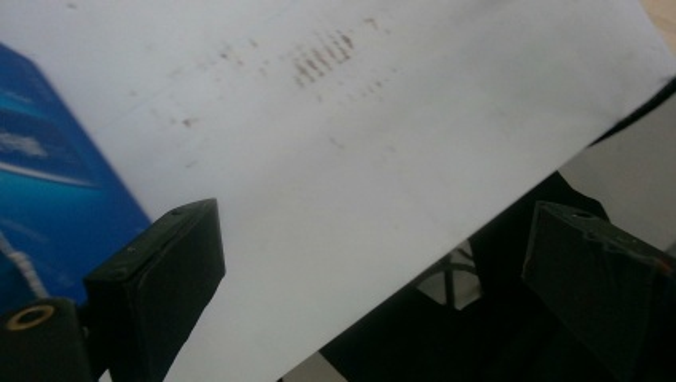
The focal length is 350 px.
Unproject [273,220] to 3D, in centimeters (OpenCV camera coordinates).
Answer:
(-6.4, 2.9, 34.4)

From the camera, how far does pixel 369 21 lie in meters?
0.359

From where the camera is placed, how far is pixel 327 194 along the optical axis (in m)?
0.350

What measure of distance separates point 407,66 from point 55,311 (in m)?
0.360

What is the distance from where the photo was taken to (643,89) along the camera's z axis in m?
0.390

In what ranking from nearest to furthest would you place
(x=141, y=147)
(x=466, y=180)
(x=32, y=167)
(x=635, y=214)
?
1. (x=32, y=167)
2. (x=141, y=147)
3. (x=466, y=180)
4. (x=635, y=214)

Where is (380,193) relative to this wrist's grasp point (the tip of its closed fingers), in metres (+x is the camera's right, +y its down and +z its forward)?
(0.033, -0.006, 0.242)

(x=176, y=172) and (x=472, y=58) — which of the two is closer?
(x=176, y=172)

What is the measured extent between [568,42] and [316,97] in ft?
0.949

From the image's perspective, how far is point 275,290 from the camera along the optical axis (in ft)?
1.122

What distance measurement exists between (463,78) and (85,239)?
36.4cm

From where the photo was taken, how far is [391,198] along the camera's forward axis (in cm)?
35.7

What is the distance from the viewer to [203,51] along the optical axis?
34.1 centimetres

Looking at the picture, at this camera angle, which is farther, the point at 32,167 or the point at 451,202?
the point at 451,202

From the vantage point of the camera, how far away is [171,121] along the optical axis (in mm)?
336

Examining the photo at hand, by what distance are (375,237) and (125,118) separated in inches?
10.69

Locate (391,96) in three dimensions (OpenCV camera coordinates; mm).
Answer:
(55, -99, 360)

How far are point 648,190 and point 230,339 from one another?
4.596ft

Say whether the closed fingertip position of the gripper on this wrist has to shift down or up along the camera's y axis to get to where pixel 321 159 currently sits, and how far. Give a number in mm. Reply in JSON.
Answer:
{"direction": "up", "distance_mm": 39}

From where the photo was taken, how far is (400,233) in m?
0.357

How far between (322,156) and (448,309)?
1.011ft

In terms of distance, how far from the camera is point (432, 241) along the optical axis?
0.360 m

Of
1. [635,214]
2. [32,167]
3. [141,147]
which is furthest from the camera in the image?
[635,214]

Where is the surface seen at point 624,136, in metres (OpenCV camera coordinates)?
(0.952, -0.185, 1.143)

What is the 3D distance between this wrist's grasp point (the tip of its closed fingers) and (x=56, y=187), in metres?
0.227

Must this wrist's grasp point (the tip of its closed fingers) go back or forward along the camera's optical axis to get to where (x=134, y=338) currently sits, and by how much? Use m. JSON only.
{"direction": "back", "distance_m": 0.051}

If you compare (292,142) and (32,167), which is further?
(292,142)
